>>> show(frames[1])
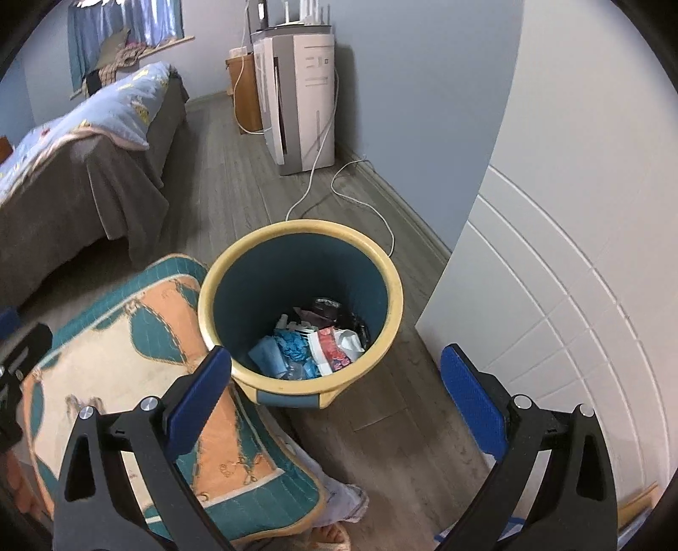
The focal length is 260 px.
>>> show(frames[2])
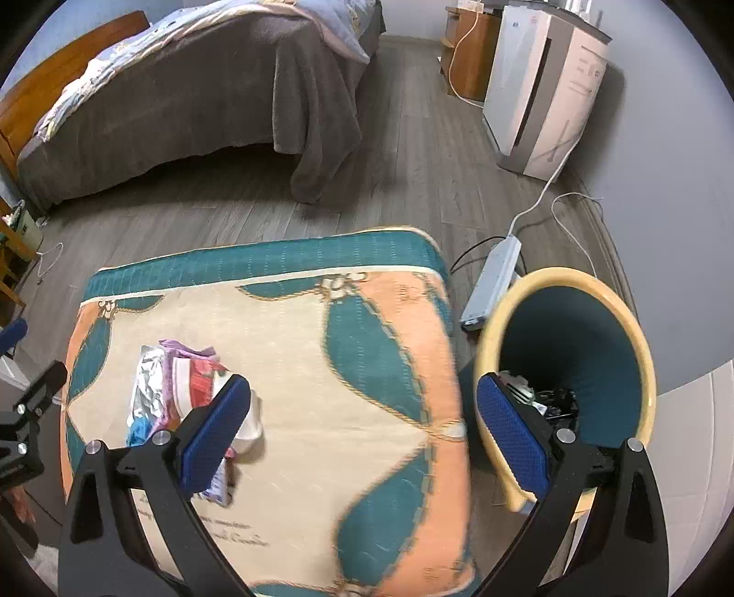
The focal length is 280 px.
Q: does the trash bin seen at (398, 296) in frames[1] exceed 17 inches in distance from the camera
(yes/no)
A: No
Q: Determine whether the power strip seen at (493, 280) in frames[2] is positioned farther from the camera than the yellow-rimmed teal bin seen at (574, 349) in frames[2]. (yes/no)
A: Yes
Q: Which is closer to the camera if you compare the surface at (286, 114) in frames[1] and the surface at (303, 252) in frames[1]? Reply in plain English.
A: The nearer one is the surface at (303, 252) in frames[1].
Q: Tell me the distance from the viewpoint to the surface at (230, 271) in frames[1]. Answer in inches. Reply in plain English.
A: Roughly 13.9 inches from the viewpoint.
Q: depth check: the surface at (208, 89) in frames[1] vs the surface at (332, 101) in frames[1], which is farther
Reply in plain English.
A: The surface at (208, 89) in frames[1] is the more distant one.
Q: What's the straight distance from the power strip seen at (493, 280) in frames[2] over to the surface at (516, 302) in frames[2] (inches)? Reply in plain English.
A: About 10.8 inches.
